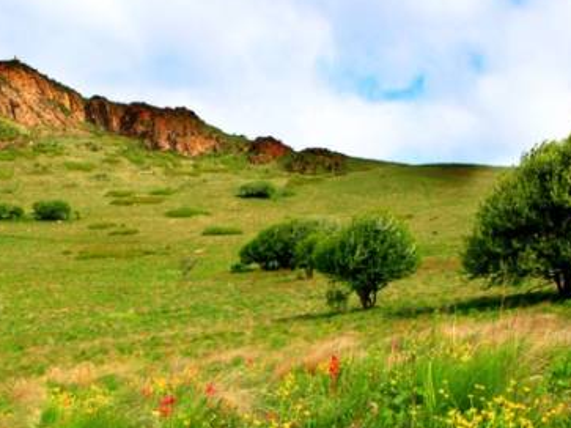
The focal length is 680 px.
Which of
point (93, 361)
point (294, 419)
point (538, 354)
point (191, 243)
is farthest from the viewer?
point (191, 243)

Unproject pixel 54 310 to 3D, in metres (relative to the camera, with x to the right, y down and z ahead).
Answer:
(-14.75, 6.18, 41.88)

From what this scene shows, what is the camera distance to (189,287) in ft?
161

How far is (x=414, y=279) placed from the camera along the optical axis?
4552cm

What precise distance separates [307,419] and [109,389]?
8257 millimetres

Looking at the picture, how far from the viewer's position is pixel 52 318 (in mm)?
39663

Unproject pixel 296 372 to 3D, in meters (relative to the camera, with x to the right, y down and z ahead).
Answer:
(0.14, 2.24, 9.67)

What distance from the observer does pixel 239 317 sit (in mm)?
36784

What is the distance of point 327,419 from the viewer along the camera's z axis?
678cm

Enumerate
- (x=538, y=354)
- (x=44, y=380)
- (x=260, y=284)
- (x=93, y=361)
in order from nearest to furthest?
(x=538, y=354) → (x=44, y=380) → (x=93, y=361) → (x=260, y=284)

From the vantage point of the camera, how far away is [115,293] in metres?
47.3

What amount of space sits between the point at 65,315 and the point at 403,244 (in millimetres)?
20533

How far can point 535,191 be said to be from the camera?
28.6 meters

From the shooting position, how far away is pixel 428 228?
72.5 meters

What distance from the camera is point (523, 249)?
95.3ft

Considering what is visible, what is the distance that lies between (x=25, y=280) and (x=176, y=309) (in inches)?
747

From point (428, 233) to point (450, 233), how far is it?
2.36 metres

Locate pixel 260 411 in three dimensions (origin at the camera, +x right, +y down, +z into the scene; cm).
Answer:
(-29, 220, 758)

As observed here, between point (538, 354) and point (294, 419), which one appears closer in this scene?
point (294, 419)

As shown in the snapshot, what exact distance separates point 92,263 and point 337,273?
3225 centimetres

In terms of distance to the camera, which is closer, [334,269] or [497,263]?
[497,263]

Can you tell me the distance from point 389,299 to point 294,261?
1693cm

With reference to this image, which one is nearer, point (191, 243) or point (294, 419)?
point (294, 419)
